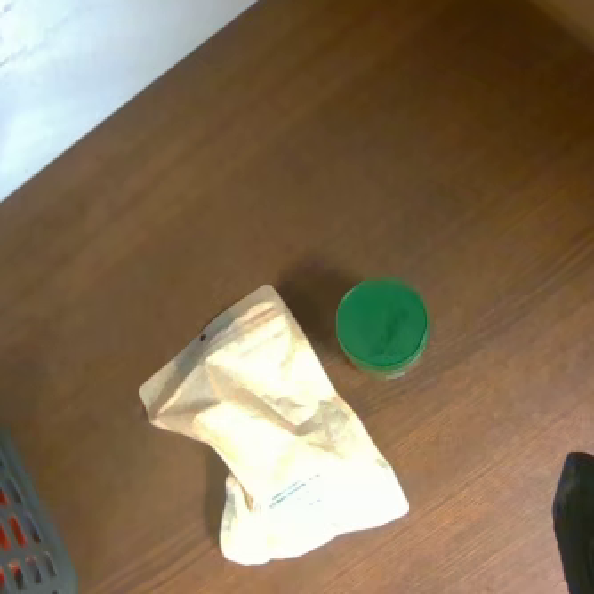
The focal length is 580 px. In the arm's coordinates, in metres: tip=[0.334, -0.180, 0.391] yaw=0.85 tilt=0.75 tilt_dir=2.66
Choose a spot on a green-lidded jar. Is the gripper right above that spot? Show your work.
Green-lidded jar: at (383, 317)
Going straight down, the gripper lands at: (370, 456)
Offset right in the picture ≈ 0.017 m
Offset up in the picture ≈ 0.097 m
Picture right, in the arm's axes = (cos(yaw), sin(yaw)) = (cos(0.85), sin(0.85)) = (0.660, 0.751)
Picture up, in the arm's axes = (-sin(yaw), cos(yaw)) = (-0.751, 0.660)
Move = offset right × picture right + offset up × picture up = 0.017 × (0.660, 0.751) + 0.097 × (-0.751, 0.660) = (-0.062, 0.077) m
Goal = tip + move = (0.334, -0.180) + (-0.062, 0.077) = (0.272, -0.103) m
Distance to move = √((-0.062)² + 0.077²) = 0.099 m
Lined up (within 0.02 m)? 0.099 ≥ 0.02, so no
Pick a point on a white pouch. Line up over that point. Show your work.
White pouch: at (240, 392)
Going straight down, the gripper lands at: (370, 456)
Offset right in the picture ≈ -0.101 m
Offset up in the picture ≈ 0.051 m
Picture right, in the arm's axes = (cos(yaw), sin(yaw)) = (cos(0.85), sin(0.85)) = (0.660, 0.751)
Picture up, in the arm's axes = (-sin(yaw), cos(yaw)) = (-0.751, 0.660)
Move = offset right × picture right + offset up × picture up = -0.101 × (0.660, 0.751) + 0.051 × (-0.751, 0.660) = (-0.105, -0.042) m
Goal = tip + move = (0.334, -0.180) + (-0.105, -0.042) = (0.229, -0.222) m
Distance to move = √((-0.105)² + (-0.042)²) = 0.113 m
Lined up to begin with (within 0.02 m)? 0.113 ≥ 0.02, so no
